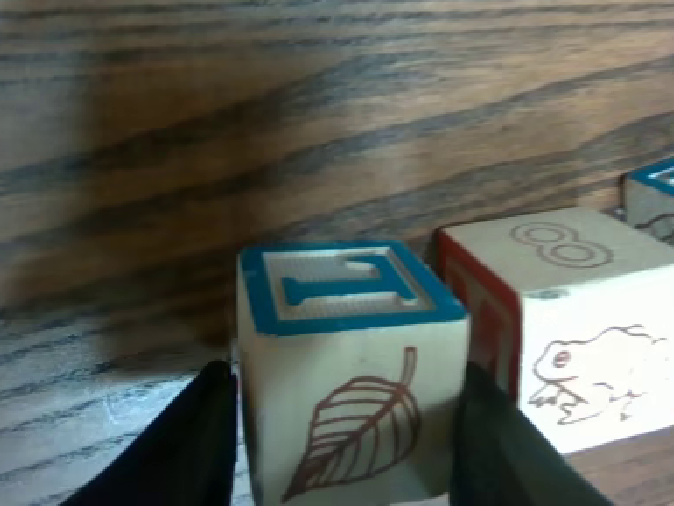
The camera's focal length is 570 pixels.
Compute the displacement from the fingertips to the block seen at (x=352, y=319) in the end-effector frame. I need it in centimeters.
Answer:
right by 0.3, up by 2.3, back by 1.0
